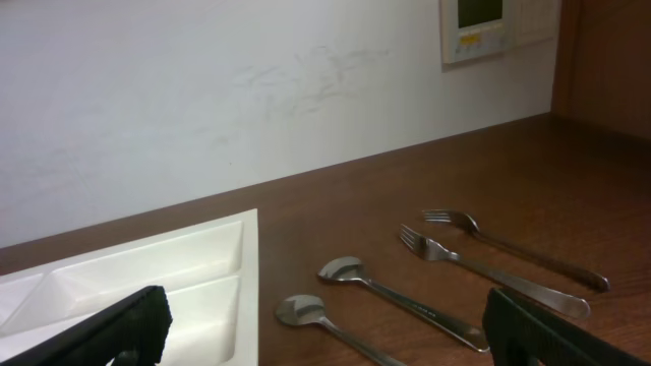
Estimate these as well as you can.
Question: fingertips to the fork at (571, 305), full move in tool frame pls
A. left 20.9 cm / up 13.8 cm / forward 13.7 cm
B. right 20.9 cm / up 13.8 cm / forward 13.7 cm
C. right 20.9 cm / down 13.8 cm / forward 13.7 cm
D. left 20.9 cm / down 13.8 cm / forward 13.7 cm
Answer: C

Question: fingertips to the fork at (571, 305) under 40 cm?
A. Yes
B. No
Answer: A

